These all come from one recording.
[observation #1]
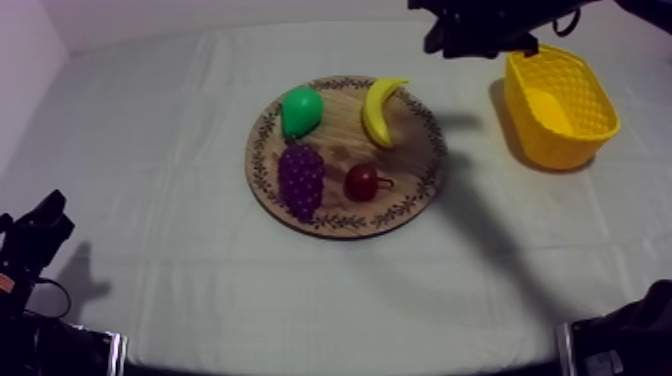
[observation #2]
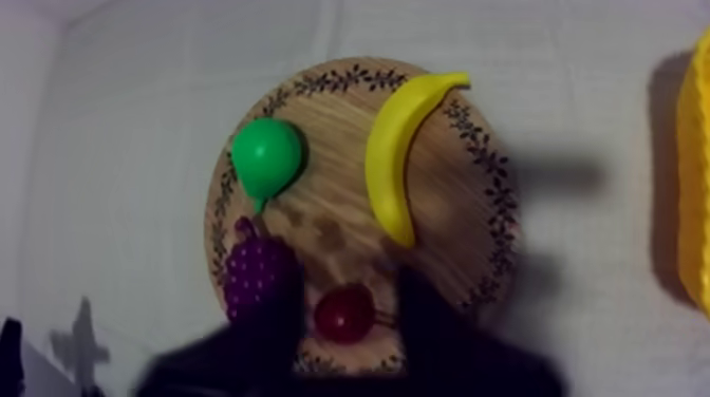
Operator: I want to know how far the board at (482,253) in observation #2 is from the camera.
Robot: Around 311mm.
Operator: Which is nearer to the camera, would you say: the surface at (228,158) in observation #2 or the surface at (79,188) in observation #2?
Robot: The surface at (228,158) in observation #2.
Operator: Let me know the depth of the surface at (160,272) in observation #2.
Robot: Around 445mm.
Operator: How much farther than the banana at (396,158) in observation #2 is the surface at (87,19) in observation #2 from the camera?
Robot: Around 287mm.
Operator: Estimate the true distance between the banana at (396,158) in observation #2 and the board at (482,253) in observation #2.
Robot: Around 100mm.
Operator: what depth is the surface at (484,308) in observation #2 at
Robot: Around 304mm.
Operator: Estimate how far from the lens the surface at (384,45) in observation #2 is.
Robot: Around 371mm.
